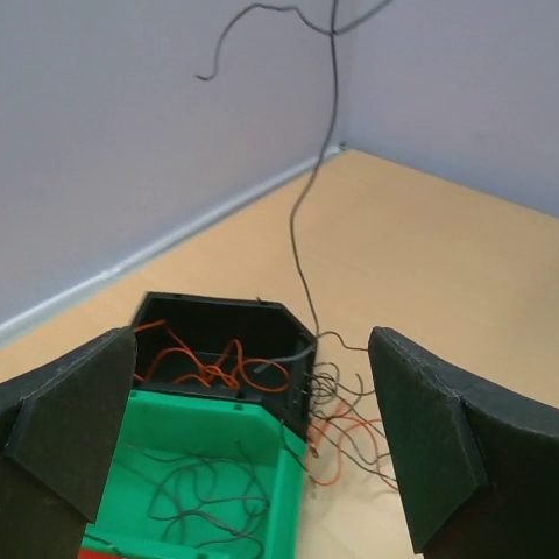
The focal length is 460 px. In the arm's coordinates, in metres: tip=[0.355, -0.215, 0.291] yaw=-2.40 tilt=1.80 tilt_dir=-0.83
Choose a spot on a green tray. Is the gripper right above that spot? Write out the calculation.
Green tray: pixel (189, 453)
Spot straight below the gripper: below the image
Gap right in the image ≈ -0.077 m
Gap up in the image ≈ 0.119 m
Image right, in the arm's axes = (cos(yaw), sin(yaw)) = (cos(-2.40), sin(-2.40)) = (-0.737, -0.675)
Image up, in the arm's axes = (-sin(yaw), cos(yaw)) = (0.675, -0.737)
Move = gap right × image right + gap up × image up = -0.077 × (-0.737, -0.675) + 0.119 × (0.675, -0.737) = (0.137, -0.036) m
Target = tip + move = (0.355, -0.215) + (0.137, -0.036) = (0.492, -0.251) m
Distance to move = √(0.137² + (-0.036)²) = 0.142 m
Lined up (within 0.02 m)? 0.142 ≥ 0.02, so no
